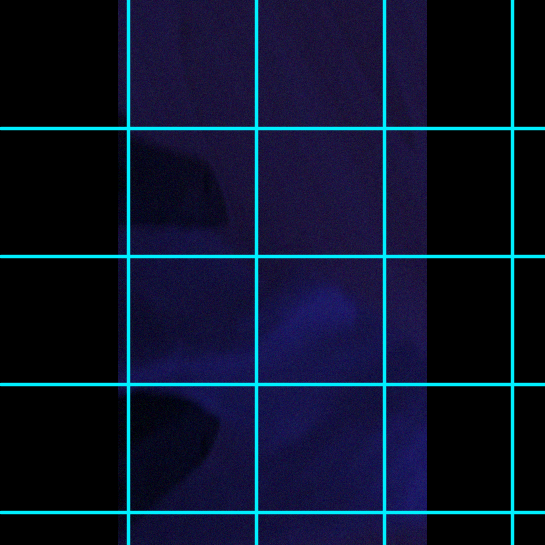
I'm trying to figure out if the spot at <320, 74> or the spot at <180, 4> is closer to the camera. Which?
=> spot at <180, 4>
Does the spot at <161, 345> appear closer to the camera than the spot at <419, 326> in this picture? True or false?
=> True
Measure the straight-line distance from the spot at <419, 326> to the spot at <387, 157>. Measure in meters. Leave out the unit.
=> 0.047
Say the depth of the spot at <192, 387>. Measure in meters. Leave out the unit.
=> 0.097
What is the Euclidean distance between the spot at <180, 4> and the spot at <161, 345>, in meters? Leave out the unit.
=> 0.088
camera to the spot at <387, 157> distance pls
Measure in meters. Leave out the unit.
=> 0.187
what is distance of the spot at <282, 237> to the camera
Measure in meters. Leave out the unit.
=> 0.166
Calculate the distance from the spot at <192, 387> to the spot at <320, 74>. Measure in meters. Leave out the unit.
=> 0.102
